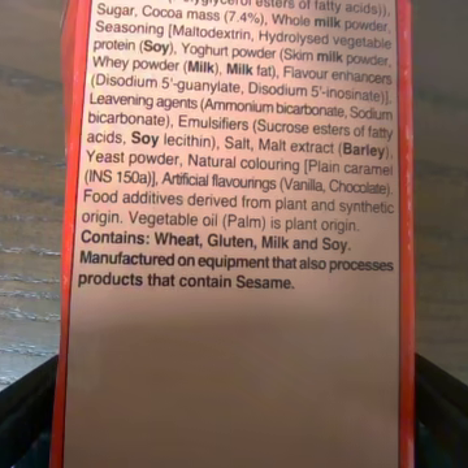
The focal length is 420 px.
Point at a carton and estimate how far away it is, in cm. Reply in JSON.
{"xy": [238, 195], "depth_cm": 7.3}
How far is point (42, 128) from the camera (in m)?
0.112
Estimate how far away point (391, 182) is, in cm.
7.5
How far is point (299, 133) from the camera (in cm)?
7.4
